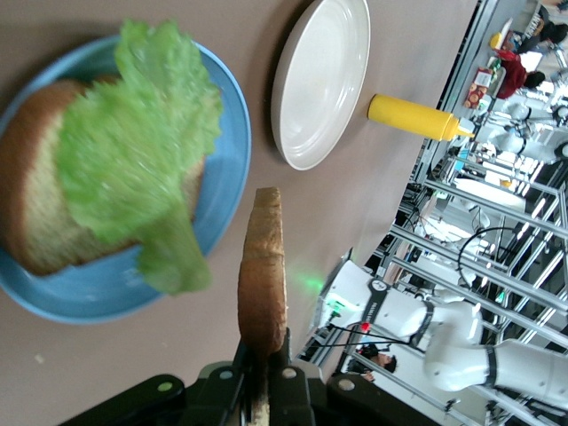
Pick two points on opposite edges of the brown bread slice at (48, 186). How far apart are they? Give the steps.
Actual span: about 8.9 cm
Endpoints: (22, 104), (74, 264)
Span in the image = sqrt((74 - 22)^2 + (264 - 104)^2) = 168 px
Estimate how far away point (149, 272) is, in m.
0.22
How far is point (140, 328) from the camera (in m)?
0.33
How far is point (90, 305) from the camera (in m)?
0.24
